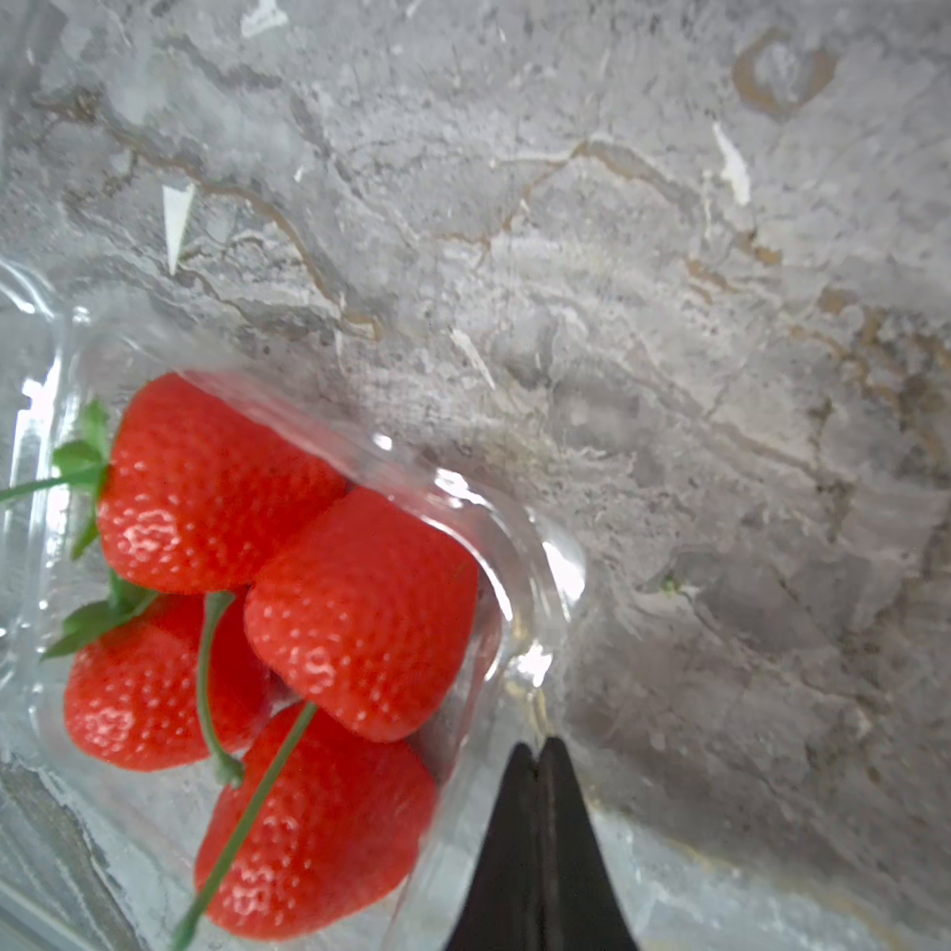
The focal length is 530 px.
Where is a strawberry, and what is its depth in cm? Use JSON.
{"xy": [363, 599], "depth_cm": 9.6}
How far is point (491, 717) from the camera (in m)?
0.117
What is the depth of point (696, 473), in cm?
9.6
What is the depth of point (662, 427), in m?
0.097
